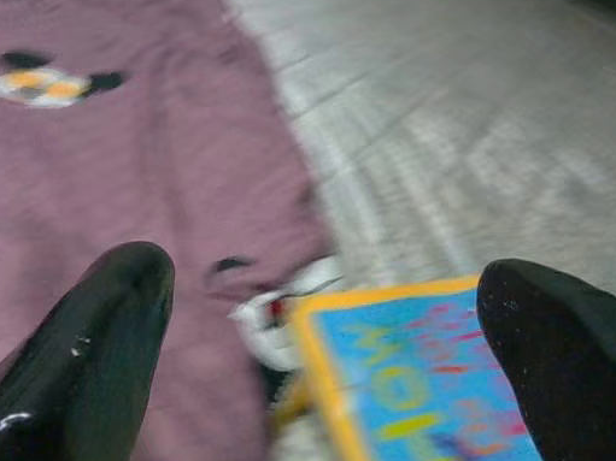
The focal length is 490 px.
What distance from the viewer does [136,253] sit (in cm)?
9.1

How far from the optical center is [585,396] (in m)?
0.069

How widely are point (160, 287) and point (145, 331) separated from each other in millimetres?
12

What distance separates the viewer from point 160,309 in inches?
3.79

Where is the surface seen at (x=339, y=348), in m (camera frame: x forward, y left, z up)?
(0.321, -0.020, -0.078)

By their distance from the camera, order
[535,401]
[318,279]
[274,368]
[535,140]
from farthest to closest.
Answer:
[535,140]
[318,279]
[274,368]
[535,401]

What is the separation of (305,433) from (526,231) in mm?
329

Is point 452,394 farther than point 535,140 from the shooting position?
No

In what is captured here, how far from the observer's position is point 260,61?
26.57 inches

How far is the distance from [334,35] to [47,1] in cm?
44.7

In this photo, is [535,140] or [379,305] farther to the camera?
[535,140]

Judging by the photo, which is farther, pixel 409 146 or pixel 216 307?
pixel 409 146

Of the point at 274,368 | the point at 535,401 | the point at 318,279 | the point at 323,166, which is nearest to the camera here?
the point at 535,401

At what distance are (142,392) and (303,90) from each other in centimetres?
61.0

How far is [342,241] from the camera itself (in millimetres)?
432

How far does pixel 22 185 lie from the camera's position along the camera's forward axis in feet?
1.239

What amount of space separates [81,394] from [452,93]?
771 mm

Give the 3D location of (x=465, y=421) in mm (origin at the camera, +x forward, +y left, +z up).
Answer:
(306, -99, -120)

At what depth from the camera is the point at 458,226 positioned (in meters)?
0.482

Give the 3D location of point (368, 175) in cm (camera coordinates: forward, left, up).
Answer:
(52.3, -6.3, 5.9)

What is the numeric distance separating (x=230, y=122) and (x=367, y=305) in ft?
0.836

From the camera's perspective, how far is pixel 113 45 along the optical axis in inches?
24.10

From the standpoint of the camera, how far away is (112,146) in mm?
443
